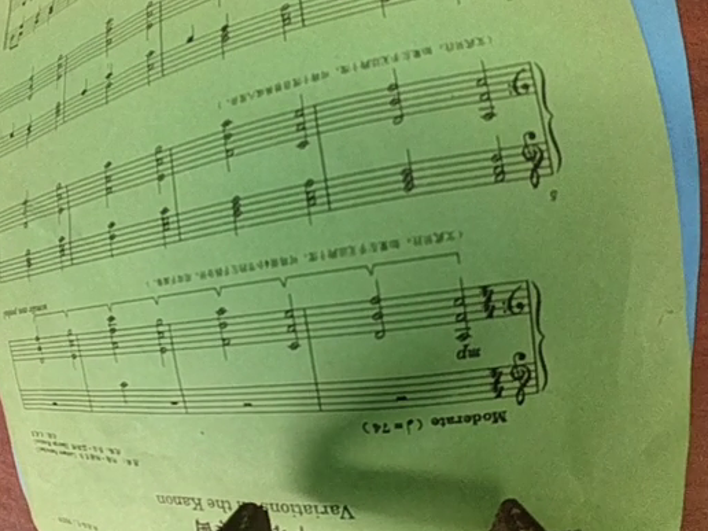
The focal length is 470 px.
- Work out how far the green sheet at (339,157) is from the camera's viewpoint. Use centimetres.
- Somewhere near 9.5 cm.
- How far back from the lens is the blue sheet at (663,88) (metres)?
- It's 0.076 m away.
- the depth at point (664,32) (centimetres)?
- Close to 7.4 cm.
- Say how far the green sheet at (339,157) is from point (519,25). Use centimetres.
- The distance is about 4.7 cm.
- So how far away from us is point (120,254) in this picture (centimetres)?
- Somewhere near 11.1 cm.
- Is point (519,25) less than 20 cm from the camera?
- yes
